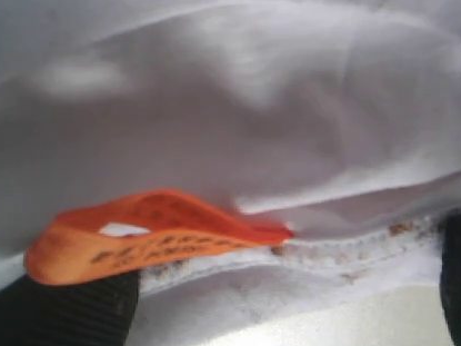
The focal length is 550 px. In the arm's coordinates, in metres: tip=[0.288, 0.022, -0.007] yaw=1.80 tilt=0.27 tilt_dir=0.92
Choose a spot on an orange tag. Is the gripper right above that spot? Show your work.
Orange tag: pixel (64, 248)
Where the gripper would land: (284, 246)
Gap right in the image ≈ -0.039 m
Gap up in the image ≈ 0.020 m
Image right, in the arm's axes = (cos(yaw), sin(yaw)) = (cos(1.80), sin(1.80)) = (-0.227, 0.974)
Image up, in the arm's axes = (-sin(yaw), cos(yaw)) = (-0.974, -0.227)
Move = gap right × image right + gap up × image up = -0.039 × (-0.227, 0.974) + 0.020 × (-0.974, -0.227) = (-0.011, -0.043) m
Target = tip + move = (0.288, 0.022) + (-0.011, -0.043) = (0.277, -0.021) m
Length of the move = √((-0.011)² + (-0.043)²) = 0.044 m
Lined up (within 0.02 m)? 0.044 ≥ 0.02, so no
